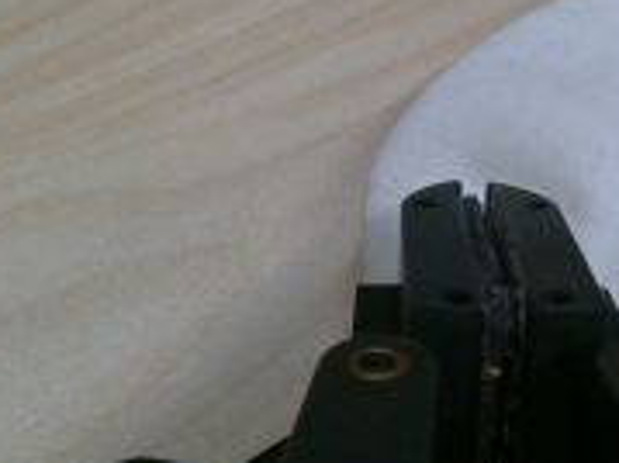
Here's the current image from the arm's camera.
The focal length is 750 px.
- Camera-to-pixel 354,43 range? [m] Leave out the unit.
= 0.152
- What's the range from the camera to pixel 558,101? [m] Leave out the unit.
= 0.129
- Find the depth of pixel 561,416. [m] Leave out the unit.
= 0.073
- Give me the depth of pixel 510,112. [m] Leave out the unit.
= 0.126
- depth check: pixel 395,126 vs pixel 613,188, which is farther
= pixel 395,126
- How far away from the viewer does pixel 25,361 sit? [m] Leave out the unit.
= 0.121
